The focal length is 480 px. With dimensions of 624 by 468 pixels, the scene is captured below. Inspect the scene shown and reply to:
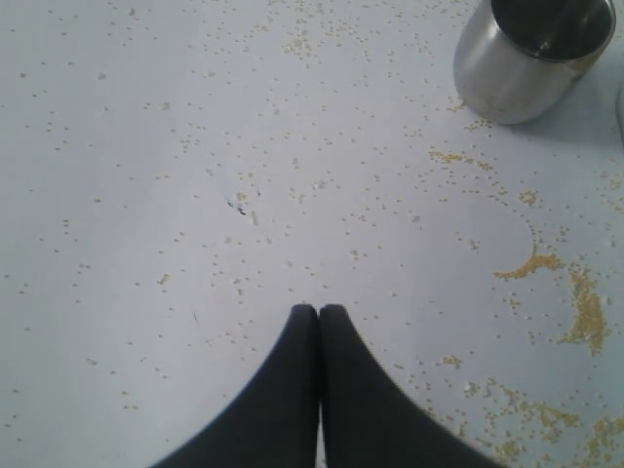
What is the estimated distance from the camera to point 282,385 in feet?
0.263

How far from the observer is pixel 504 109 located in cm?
28.8

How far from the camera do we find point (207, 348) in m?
0.269

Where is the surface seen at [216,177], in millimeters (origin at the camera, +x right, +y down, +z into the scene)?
(-59, -22, 301)

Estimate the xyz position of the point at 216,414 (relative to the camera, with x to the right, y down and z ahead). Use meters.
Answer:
(-0.050, 0.108, 0.258)

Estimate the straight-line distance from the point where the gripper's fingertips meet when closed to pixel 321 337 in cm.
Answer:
2.4

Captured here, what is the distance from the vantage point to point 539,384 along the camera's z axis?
0.870ft

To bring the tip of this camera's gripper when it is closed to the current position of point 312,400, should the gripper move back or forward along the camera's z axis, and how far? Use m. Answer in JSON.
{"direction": "back", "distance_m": 0.039}

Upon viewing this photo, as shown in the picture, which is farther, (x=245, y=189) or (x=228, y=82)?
(x=228, y=82)

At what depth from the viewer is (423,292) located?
11.02 inches

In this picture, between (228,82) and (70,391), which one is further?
(228,82)

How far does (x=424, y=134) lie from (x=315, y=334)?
23.9 cm

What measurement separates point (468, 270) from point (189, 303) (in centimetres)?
16.4

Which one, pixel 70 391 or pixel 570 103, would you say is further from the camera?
pixel 570 103

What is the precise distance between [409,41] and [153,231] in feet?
0.701

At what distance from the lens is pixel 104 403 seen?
0.852 ft

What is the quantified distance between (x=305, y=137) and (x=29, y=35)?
0.204 meters

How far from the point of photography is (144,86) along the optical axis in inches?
12.66

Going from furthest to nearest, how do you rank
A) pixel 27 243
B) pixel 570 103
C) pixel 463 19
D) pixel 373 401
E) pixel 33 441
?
1. pixel 463 19
2. pixel 570 103
3. pixel 27 243
4. pixel 33 441
5. pixel 373 401

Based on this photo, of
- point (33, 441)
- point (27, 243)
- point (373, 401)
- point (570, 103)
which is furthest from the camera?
point (570, 103)

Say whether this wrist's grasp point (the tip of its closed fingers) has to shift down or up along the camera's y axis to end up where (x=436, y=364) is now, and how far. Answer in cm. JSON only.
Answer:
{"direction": "down", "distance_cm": 5.2}

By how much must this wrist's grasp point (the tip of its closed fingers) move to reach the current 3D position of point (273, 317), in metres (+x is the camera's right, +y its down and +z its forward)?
(-0.023, 0.028, 0.155)

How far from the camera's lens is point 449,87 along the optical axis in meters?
0.324

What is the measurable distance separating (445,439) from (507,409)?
22.8 cm

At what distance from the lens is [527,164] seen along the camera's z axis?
0.307m

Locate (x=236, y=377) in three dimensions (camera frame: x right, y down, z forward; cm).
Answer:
(-4.1, 9.0, 26.4)

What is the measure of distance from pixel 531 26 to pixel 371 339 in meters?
0.199
